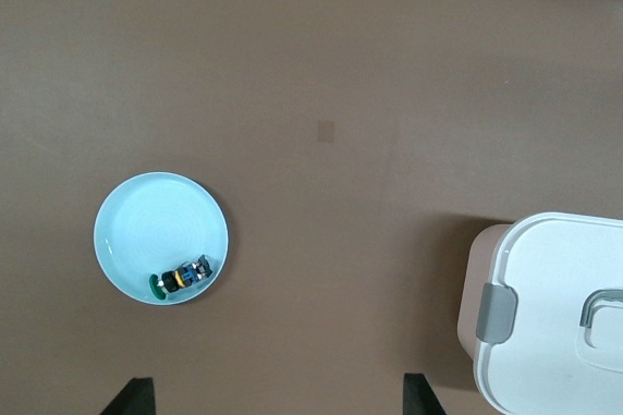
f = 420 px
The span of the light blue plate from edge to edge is 18.5 cm.
